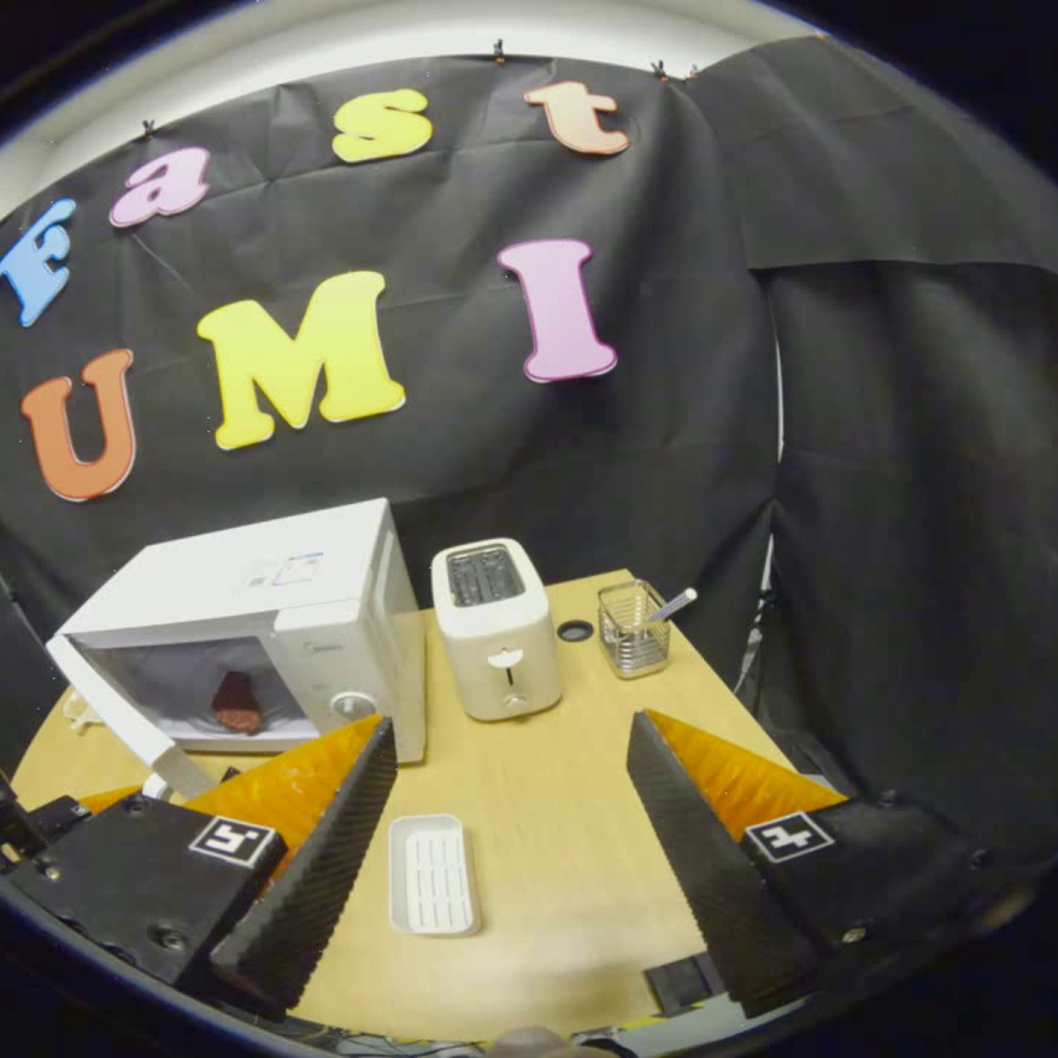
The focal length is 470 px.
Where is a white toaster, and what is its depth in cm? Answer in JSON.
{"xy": [498, 625], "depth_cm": 45.1}
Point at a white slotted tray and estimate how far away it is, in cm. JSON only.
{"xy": [434, 875], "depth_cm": 31.2}
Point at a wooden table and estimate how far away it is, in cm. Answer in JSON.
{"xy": [562, 823], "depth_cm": 36.7}
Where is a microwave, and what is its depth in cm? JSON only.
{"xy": [282, 589], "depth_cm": 40.1}
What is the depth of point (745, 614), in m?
1.034
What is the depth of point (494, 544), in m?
0.614
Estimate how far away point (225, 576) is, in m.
0.442
